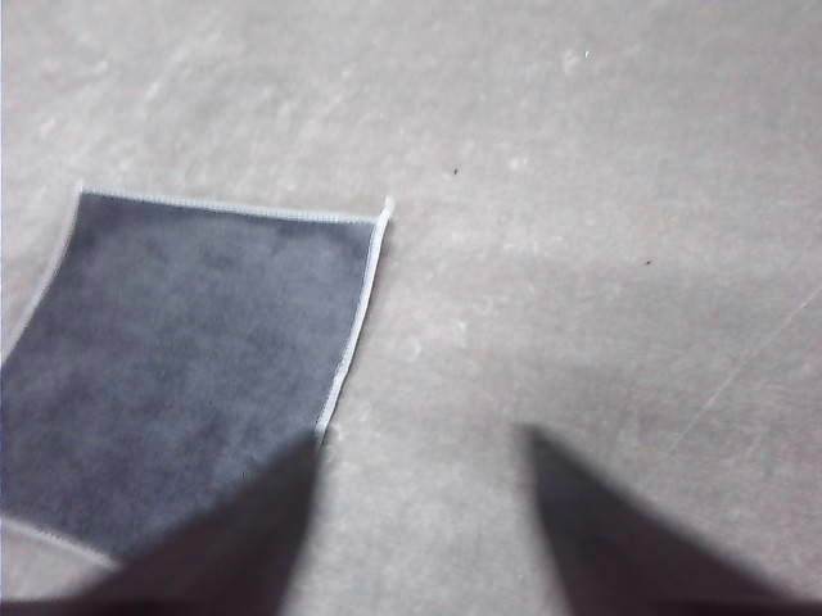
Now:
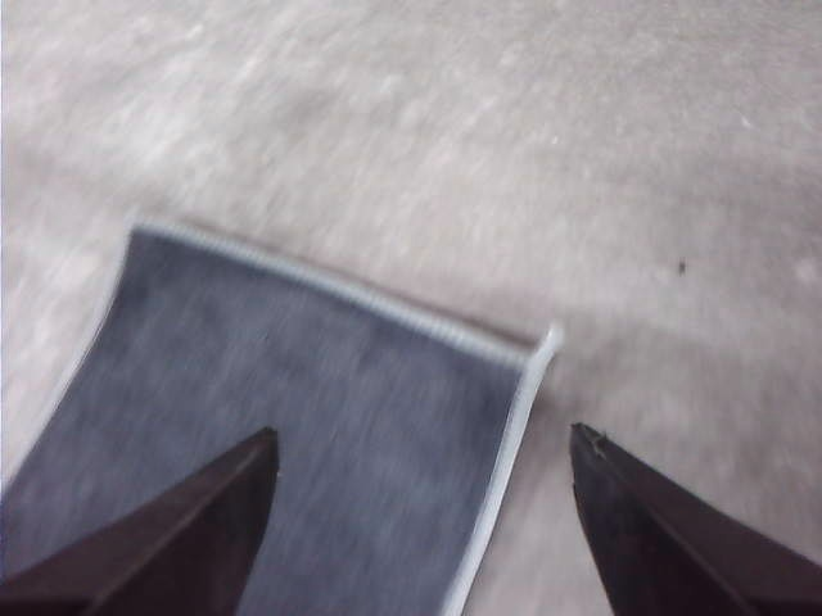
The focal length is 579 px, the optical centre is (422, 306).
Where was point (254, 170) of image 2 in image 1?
[171, 153]
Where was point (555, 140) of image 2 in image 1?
[381, 116]
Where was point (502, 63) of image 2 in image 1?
[343, 76]
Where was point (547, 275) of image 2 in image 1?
[384, 185]
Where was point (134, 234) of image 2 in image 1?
[79, 199]
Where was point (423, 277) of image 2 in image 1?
[308, 199]
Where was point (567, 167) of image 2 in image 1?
[389, 129]
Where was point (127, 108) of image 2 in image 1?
[46, 124]
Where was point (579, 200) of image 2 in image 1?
[398, 145]
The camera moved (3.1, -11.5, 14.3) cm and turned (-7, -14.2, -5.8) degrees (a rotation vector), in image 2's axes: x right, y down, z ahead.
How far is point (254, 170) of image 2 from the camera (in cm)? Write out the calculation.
Match in image 1: (171, 153)
Lens distortion: small
With the camera's turn undone = (171, 153) rotated by (7, 14.2, 5.8) degrees = (340, 71)
Parallax in y = 71 - 170 = -99 px
Pixels from centre = 71 - 306 = -235 px
Depth = (focal length × move down - pixels from centre × move ahead) / parallax = (579 × (-11.5) - (-235) × 14.3) / (-99) = (-6658.5 - (-3360.5)) / (-99) = -3298 / (-99) = 33.3 cm
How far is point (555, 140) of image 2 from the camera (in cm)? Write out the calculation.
Match in image 1: (381, 116)
Lens distortion: small
With the camera's turn undone = (381, 116) rotated by (7, 14.2, 5.8) degrees = (552, 34)
Parallax in y = 34 - 140 = -106 px
Pixels from centre = 34 - 306 = -272 px
Depth = (focal length × move down - pixels from centre × move ahead) / parallax = (579 × (-11.5) - (-272) × 14.3) / (-106) = (-6658.5 - (-3889.6)) / (-106) = -2768.9 / (-106) = 26.1 cm
